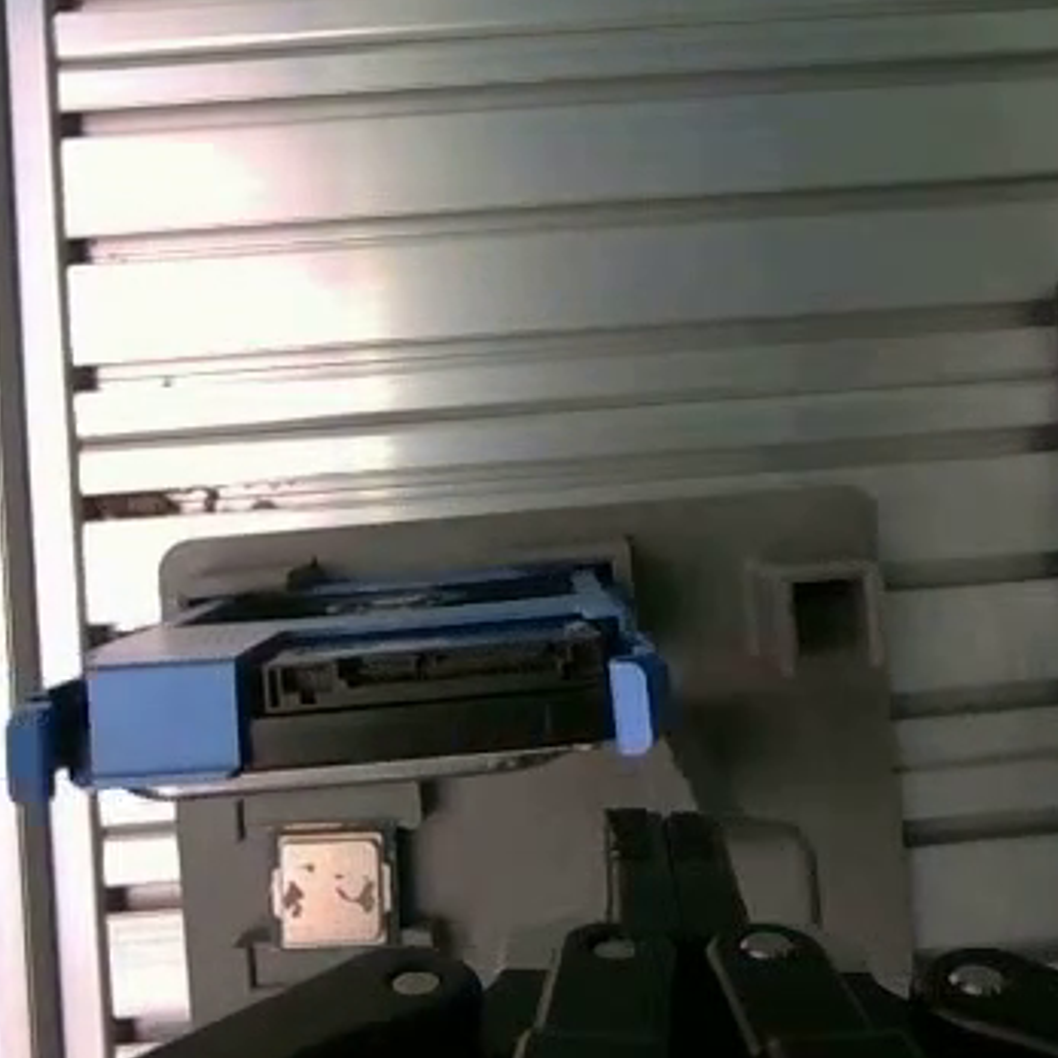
**I need the width of the small square chip. Report lengths in cm. Digits only.**
3.4

**Depth of the small square chip from the viewer, in cm? Digits only.**
34.8

**What distance is the ribbed metal tabletop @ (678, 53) from the camera at, in cm? Digits only.**
38.2

**Find the distance between the grey holder plate and the camera. Report lengths in cm. Digits only.**
37.0

